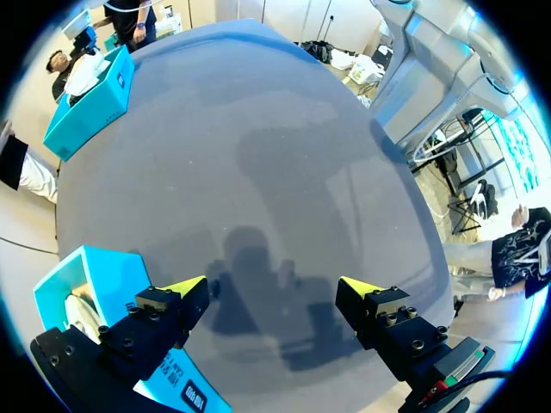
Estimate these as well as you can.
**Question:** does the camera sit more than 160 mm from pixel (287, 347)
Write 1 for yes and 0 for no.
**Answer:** 1

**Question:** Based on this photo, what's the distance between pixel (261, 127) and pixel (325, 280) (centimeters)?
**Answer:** It's about 31.9 cm.

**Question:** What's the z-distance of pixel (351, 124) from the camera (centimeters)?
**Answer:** Maybe 38.9 cm.

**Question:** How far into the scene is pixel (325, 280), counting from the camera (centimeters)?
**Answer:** Depth: 28.6 cm.

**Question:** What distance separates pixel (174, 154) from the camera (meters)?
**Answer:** About 0.314 m.

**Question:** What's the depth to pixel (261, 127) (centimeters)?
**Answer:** Maybe 35.1 cm.

